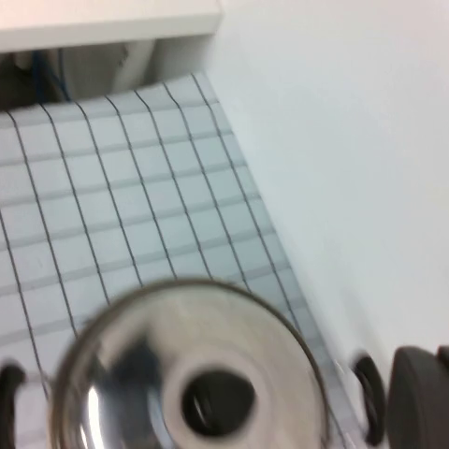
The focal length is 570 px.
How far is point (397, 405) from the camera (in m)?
0.11
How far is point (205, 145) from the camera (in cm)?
72.1
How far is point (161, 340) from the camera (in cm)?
43.6
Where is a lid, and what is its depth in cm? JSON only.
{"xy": [191, 364], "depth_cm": 43.5}
